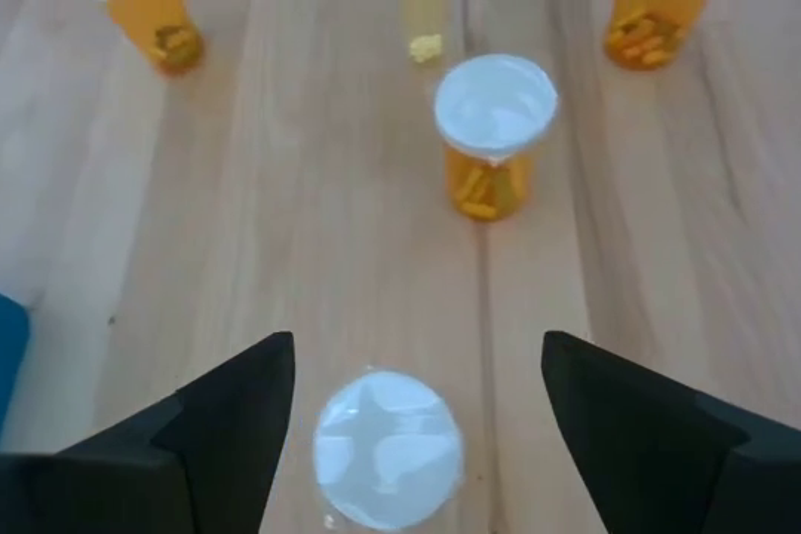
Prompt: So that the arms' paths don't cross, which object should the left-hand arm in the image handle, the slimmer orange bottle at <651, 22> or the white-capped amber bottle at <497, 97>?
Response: the white-capped amber bottle

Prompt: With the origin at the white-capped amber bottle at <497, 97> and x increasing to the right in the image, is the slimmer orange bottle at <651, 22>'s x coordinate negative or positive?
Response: positive

